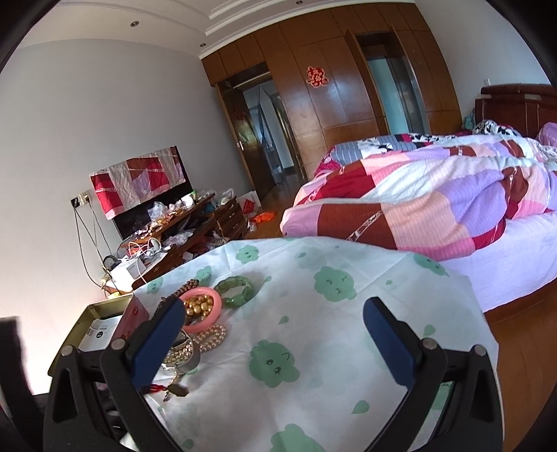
Input: Depth-wise, the surface at (245, 204) or the surface at (350, 304): which comes first?
Output: surface at (350, 304)
Input: Which is the closer of the two, the surface at (379, 193) or the surface at (122, 132)?
Output: surface at (379, 193)
Input: From where this photo was taken, how far away is the surface at (326, 290) (m)? Round it. Just the number.
Output: 0.24
Input: Which sits closer to the camera, the surface at (273, 112) or the surface at (329, 190), in this frame?
Output: surface at (329, 190)
Input: Q: distance between the surface at (122, 132) and the surface at (273, 112) (m)? Round it. Just the number.
Output: 3.05
Input: Between the surface at (350, 304) and the surface at (379, 193), how far is it (m)? Round it. Just the number.
Output: 0.48
Input: how far is the surface at (245, 204) from the surface at (326, 290) in real life
Measure in m. Round it. Just the number.
Output: 2.47
